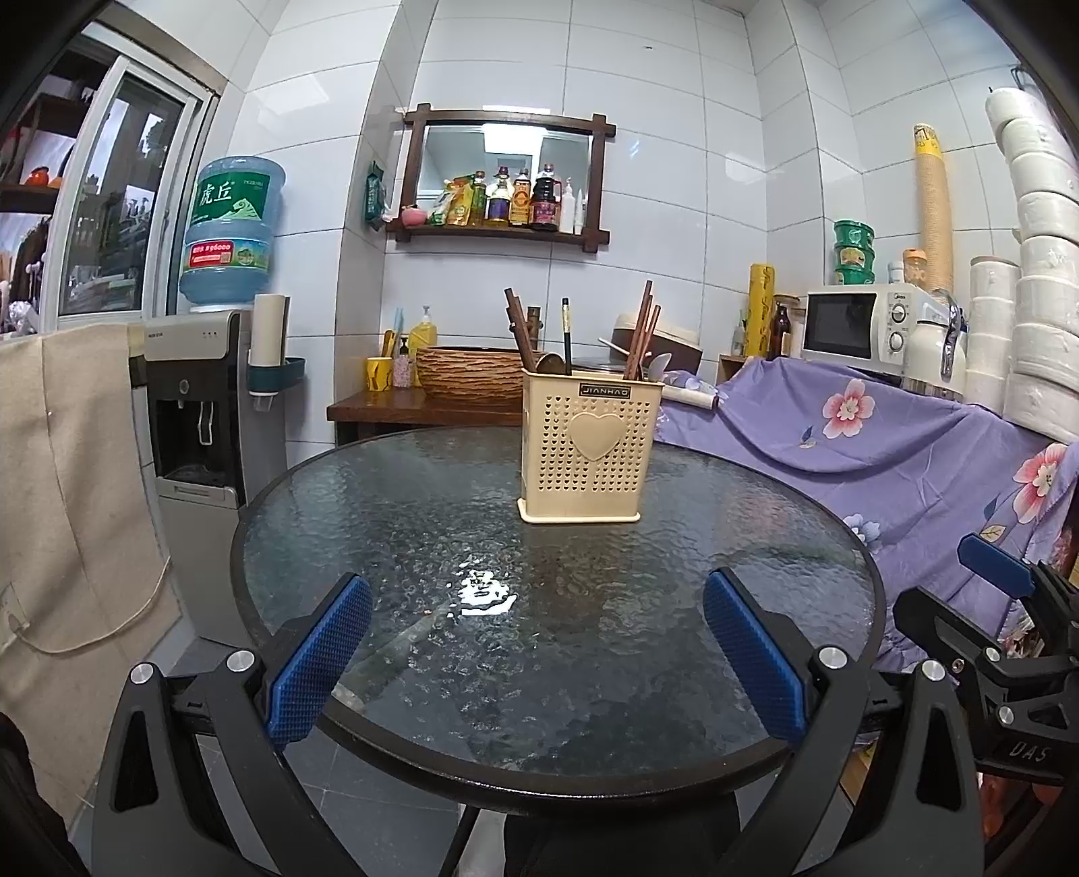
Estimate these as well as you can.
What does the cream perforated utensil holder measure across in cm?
13.6
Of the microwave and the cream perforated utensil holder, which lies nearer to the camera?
cream perforated utensil holder
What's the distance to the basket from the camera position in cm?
102.0
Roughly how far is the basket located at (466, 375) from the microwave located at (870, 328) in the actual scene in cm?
108.7
